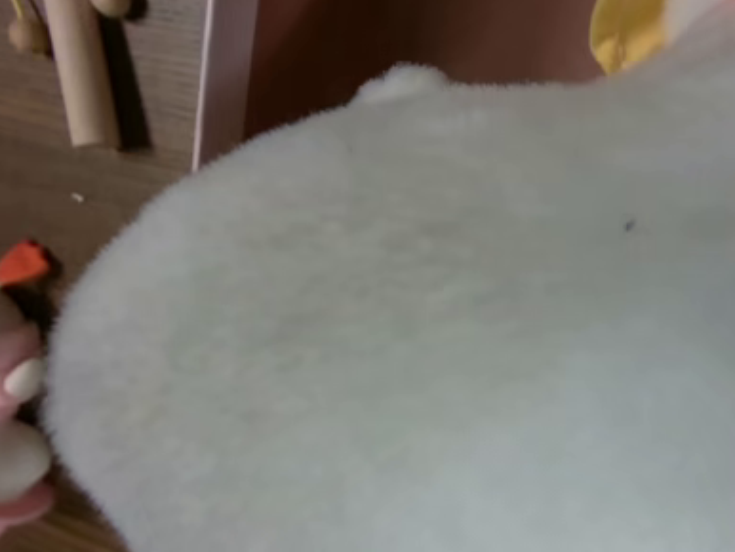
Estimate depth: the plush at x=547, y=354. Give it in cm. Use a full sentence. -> Looking through the camera, the plush at x=547, y=354 is about 4.3 centimetres away.
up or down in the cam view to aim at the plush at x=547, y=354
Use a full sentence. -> For the jaws to point directly at the plush at x=547, y=354, the camera frame direction is up.
